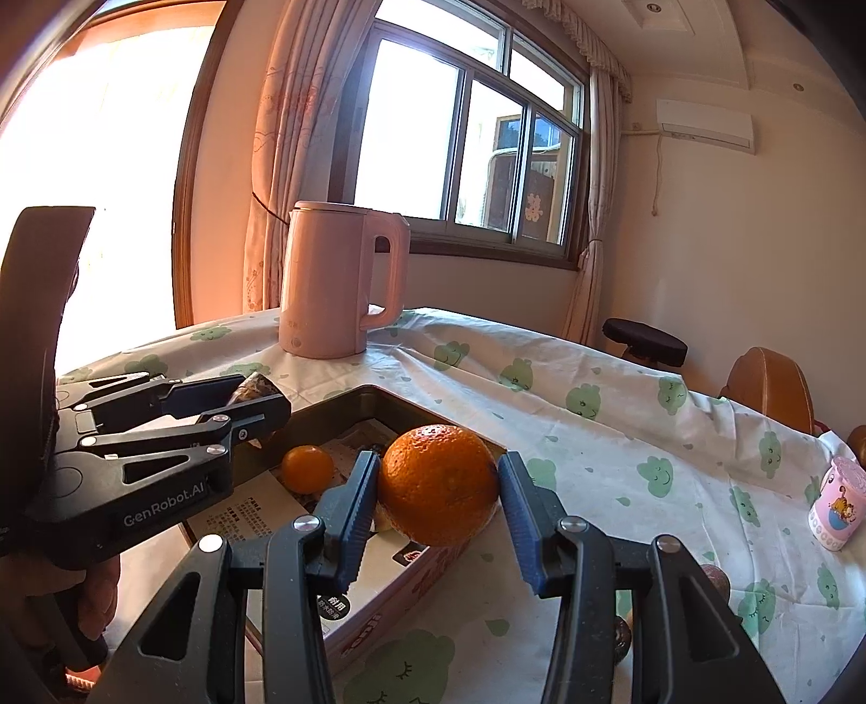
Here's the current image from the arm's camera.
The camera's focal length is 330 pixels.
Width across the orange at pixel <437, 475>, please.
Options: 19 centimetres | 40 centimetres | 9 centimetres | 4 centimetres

4 centimetres

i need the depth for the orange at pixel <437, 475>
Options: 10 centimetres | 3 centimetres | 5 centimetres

10 centimetres

